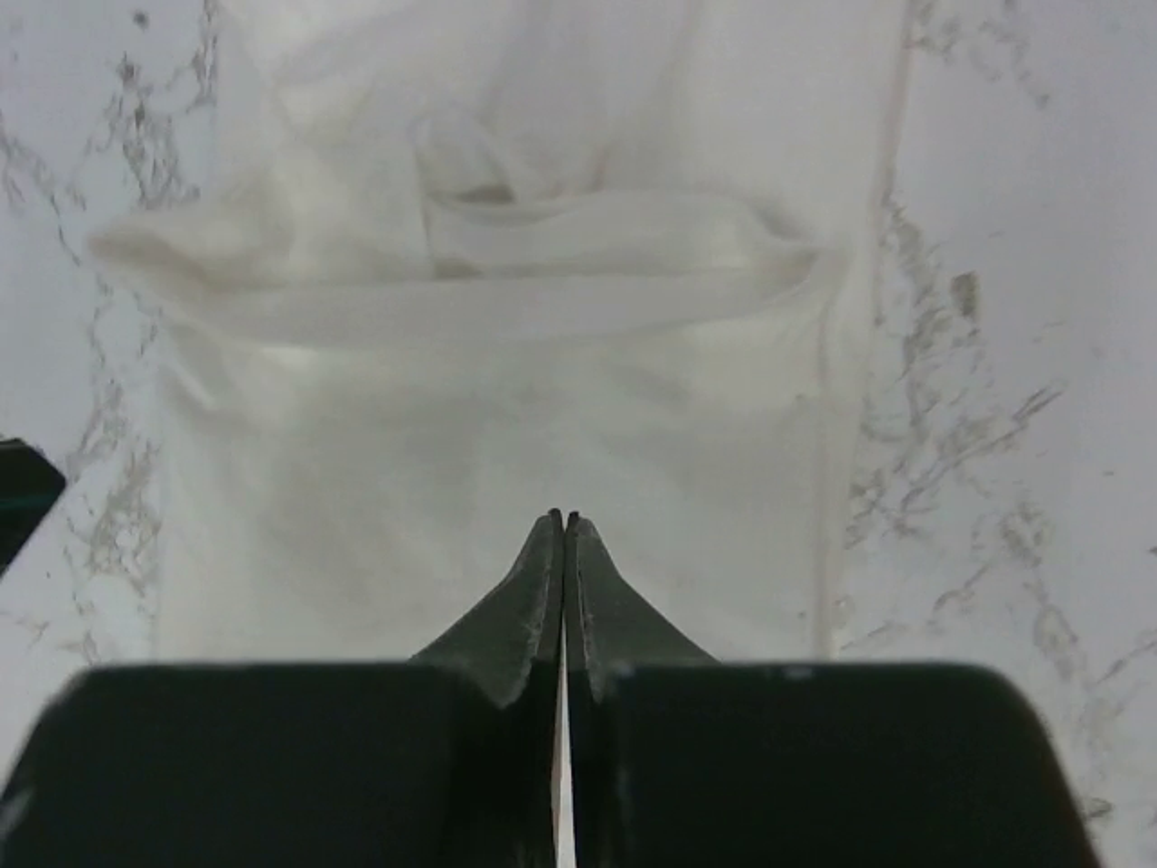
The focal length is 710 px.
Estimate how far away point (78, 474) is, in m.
0.270
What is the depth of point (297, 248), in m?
0.249
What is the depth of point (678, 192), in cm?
23.0
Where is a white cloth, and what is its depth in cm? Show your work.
Position in the image: (525, 257)
Endpoints: (169, 329), (870, 329)
Size in pixels = 870 − 169 = 701 px
True size ≈ 24.8 cm
Depth = focal length × true size / size in pixels = 710 × 24.8 / 701 = 25.1 cm
